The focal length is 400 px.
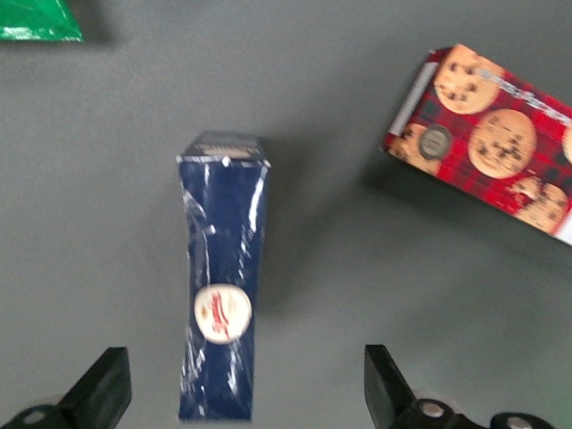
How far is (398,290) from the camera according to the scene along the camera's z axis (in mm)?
327

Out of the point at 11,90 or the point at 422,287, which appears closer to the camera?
the point at 11,90

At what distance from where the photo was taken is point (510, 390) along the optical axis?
36.6 cm

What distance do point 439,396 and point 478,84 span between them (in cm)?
26.2

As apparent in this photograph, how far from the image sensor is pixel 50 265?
277 millimetres

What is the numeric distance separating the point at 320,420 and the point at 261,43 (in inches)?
11.92

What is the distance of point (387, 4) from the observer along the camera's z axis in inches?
10.49

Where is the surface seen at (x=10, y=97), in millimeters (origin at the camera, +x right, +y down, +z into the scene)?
(-170, -73, 242)

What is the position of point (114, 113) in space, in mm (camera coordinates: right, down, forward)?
(-111, -65, 257)

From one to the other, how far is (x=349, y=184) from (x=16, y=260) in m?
0.24

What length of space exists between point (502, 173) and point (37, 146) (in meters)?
0.29

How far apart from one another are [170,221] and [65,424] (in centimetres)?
19.2

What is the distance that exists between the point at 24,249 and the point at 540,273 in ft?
1.31

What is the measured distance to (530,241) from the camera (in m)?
0.33

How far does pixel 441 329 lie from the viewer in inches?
13.41

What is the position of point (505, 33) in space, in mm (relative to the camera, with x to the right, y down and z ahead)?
(149, -123, 279)

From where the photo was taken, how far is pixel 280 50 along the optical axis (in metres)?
0.26

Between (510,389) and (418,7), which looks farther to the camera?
(510,389)

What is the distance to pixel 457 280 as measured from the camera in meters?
0.33

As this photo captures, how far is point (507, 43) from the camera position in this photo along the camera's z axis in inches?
11.01
